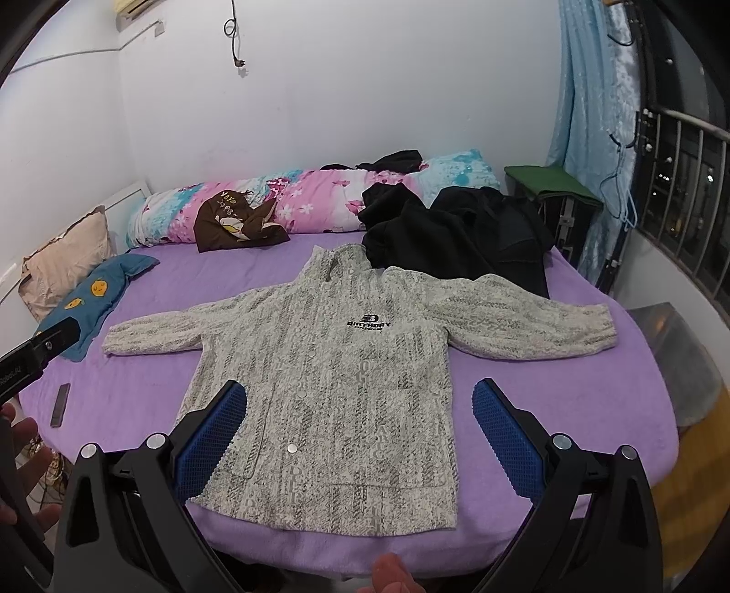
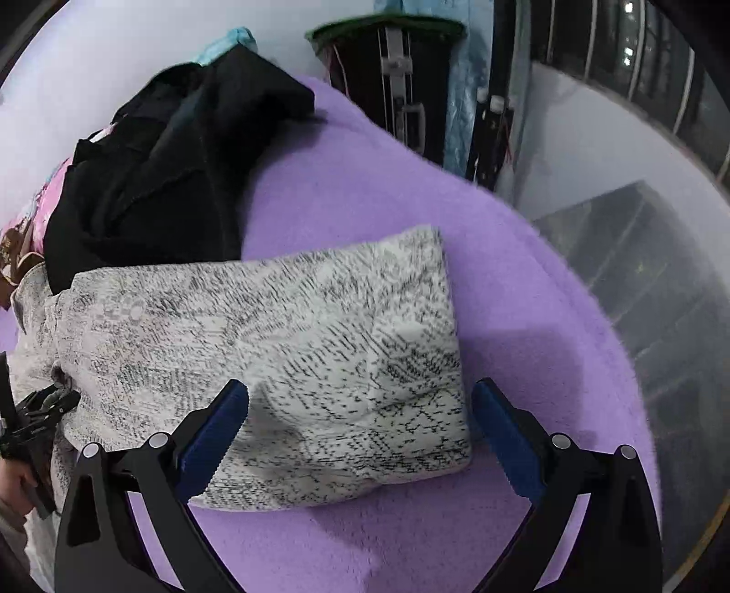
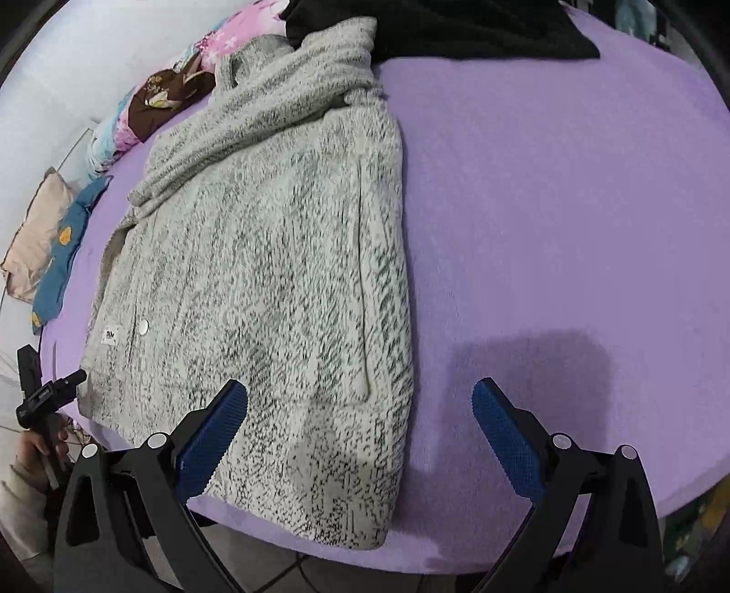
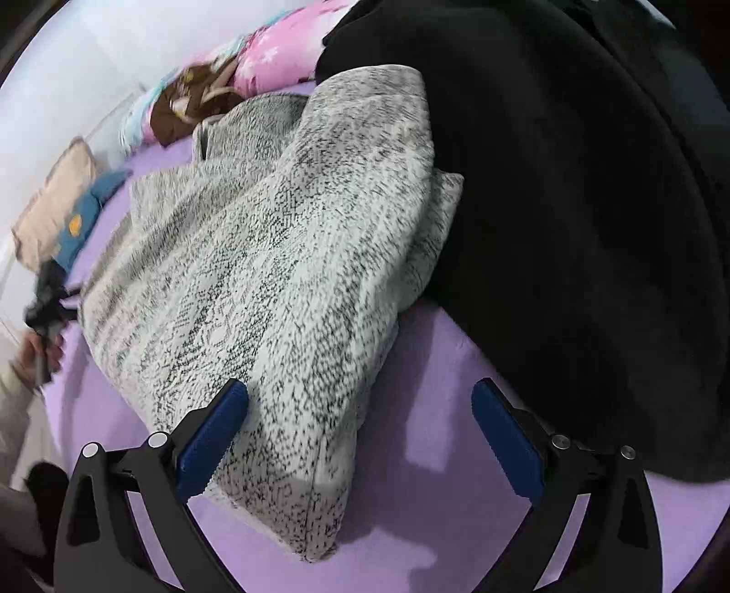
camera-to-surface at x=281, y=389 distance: 104 mm
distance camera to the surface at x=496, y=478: 111 mm
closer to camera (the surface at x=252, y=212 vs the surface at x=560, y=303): the surface at x=560, y=303
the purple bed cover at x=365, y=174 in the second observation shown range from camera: 239 mm
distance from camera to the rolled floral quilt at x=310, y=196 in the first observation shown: 1096 mm
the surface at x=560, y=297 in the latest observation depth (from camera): 114 mm
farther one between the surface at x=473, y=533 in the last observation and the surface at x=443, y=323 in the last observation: the surface at x=443, y=323 in the last observation
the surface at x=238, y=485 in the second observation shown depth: 115 mm
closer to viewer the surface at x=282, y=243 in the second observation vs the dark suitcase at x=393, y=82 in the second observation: the surface at x=282, y=243 in the second observation
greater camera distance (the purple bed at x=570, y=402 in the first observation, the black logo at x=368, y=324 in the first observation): the black logo
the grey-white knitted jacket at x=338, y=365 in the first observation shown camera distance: 548 mm
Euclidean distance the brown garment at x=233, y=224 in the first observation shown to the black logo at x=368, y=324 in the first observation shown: 788 mm
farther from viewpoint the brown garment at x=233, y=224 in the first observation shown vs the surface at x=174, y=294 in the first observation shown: the brown garment at x=233, y=224 in the first observation shown
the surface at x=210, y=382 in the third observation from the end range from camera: 148 mm
